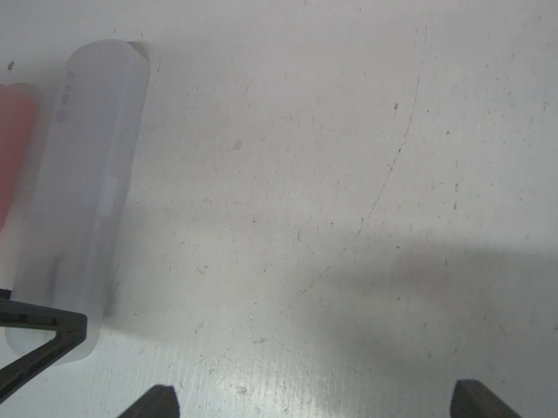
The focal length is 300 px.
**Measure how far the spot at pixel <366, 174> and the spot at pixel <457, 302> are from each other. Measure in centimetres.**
6.8

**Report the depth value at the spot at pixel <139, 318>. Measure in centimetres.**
18.5

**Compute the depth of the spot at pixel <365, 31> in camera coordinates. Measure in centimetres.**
16.9

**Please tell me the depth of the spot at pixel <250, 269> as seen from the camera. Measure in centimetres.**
16.6

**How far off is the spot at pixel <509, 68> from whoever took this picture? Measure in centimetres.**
14.0

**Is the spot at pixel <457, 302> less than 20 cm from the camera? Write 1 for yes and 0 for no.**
1

